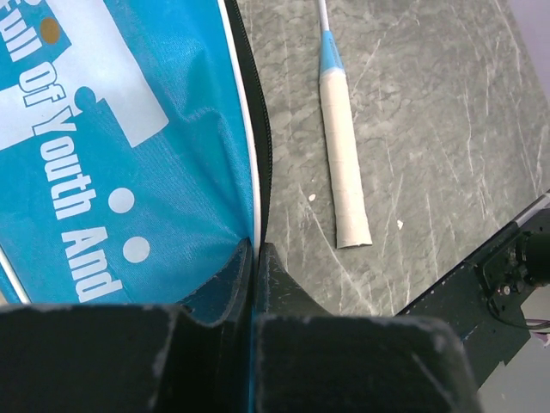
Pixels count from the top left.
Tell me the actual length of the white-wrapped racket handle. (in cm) 16.0 cm
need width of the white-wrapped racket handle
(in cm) 2.6 cm
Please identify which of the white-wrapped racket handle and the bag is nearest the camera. the bag
